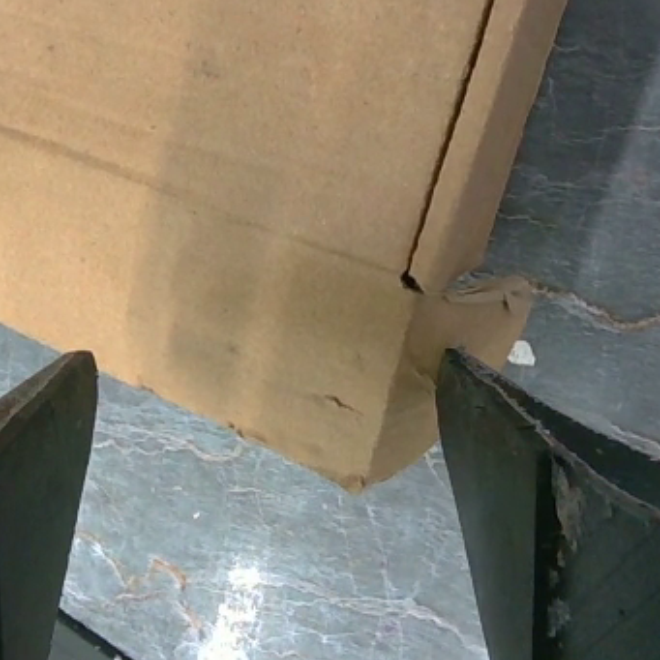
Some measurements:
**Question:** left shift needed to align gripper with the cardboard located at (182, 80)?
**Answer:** yes

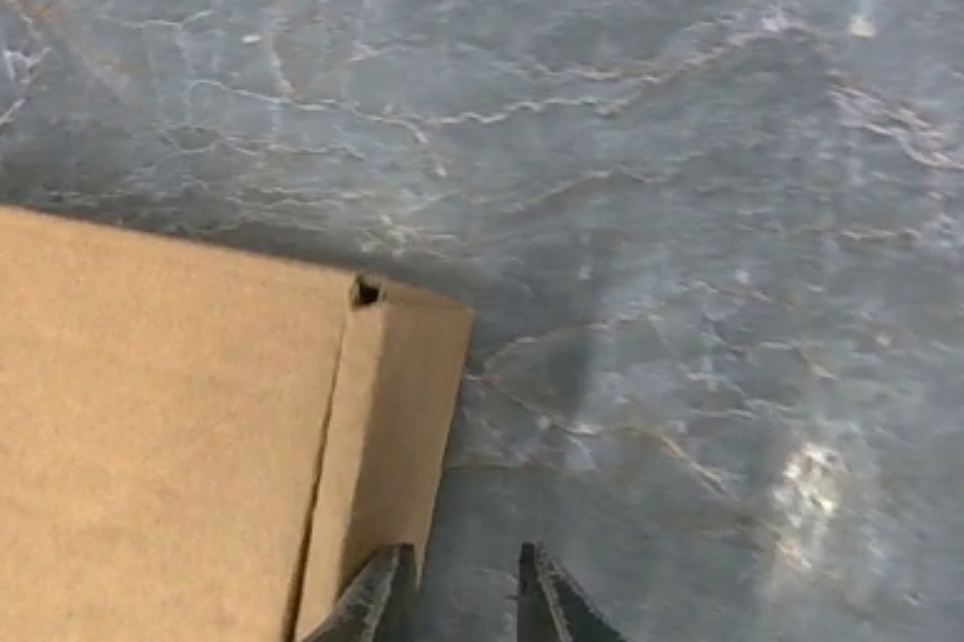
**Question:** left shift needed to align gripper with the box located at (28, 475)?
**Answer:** yes

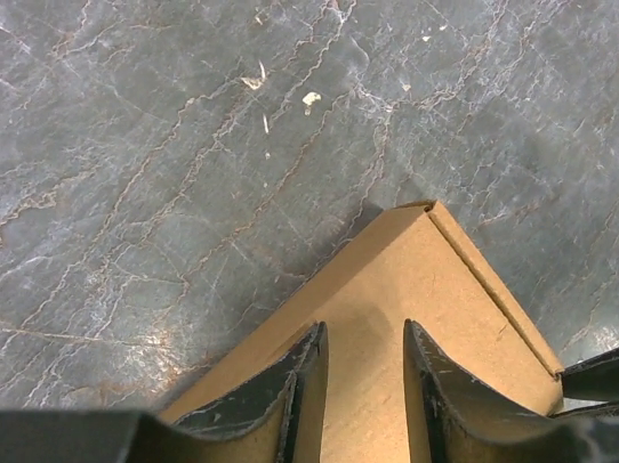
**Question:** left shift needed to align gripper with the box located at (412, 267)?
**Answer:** no

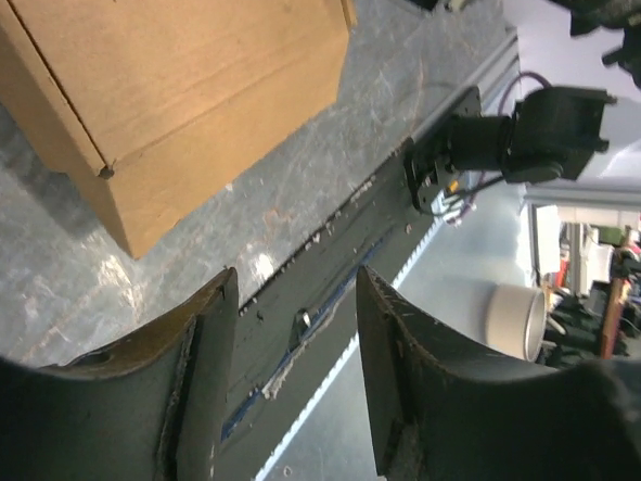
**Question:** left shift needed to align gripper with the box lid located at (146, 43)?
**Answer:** yes

